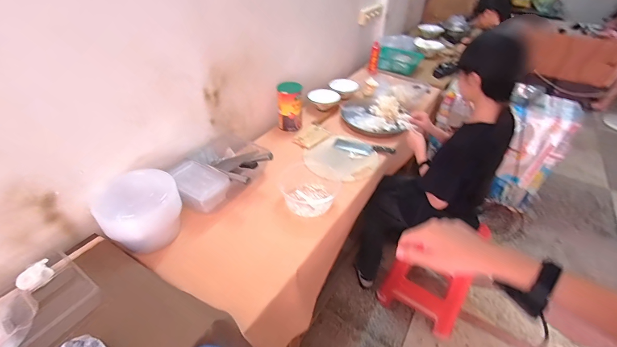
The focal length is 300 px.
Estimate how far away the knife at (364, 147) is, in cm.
146.7
